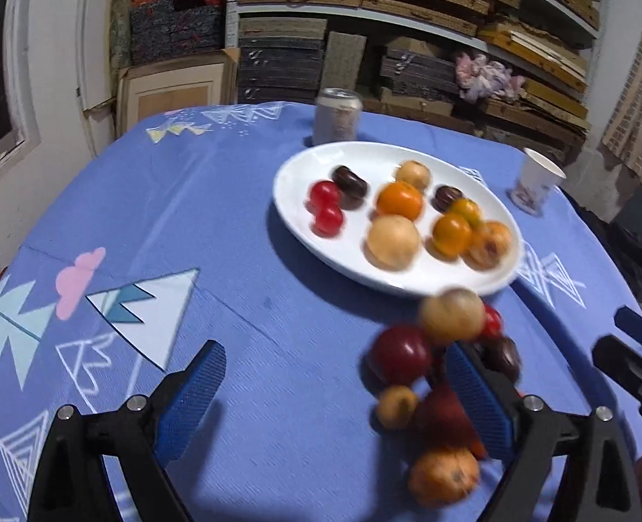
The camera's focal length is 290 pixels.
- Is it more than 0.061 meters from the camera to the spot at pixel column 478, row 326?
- yes
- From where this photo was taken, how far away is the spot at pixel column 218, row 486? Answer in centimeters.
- 11.4 centimeters
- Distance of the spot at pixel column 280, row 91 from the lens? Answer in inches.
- 45.9 inches
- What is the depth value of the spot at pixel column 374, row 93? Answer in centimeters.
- 122.4 centimeters
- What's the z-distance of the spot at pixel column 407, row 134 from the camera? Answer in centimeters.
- 47.9 centimeters
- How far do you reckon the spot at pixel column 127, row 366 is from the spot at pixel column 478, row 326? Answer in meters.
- 0.231 meters
